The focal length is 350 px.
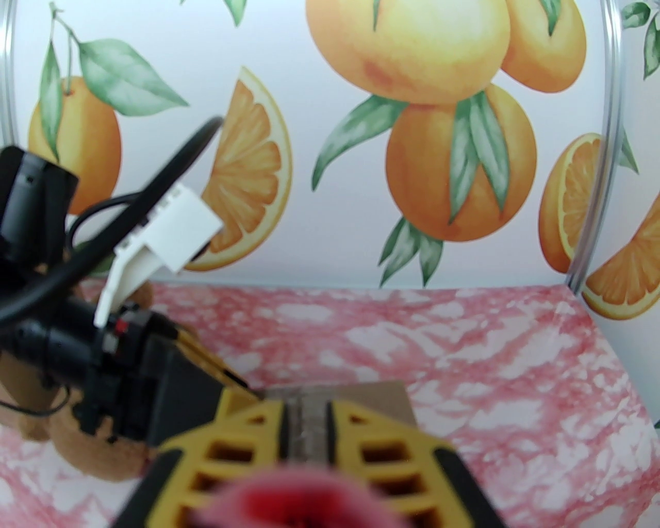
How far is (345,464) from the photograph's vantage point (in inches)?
2.23

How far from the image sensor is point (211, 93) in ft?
1.517

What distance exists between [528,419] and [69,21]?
952 millimetres

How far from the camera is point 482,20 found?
14.51 inches

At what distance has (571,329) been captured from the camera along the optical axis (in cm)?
43.5

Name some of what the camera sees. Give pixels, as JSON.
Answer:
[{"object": "pink handle", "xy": [303, 500]}, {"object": "box", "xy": [381, 395]}]

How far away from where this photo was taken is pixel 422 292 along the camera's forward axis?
558 mm

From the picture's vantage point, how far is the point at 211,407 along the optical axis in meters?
0.157

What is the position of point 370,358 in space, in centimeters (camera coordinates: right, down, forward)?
(8.1, 14.6, 43.2)

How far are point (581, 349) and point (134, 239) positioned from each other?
23.60 inches

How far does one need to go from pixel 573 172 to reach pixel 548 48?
0.230m

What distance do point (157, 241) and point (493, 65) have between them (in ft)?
1.665

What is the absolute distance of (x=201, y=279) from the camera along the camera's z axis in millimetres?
615

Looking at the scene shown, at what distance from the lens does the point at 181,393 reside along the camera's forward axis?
0.497 feet

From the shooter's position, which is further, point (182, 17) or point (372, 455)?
point (182, 17)

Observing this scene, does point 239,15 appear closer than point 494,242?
Yes

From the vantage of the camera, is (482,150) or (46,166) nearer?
(46,166)

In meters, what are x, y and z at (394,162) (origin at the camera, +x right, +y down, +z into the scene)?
(0.128, -0.129, 0.494)
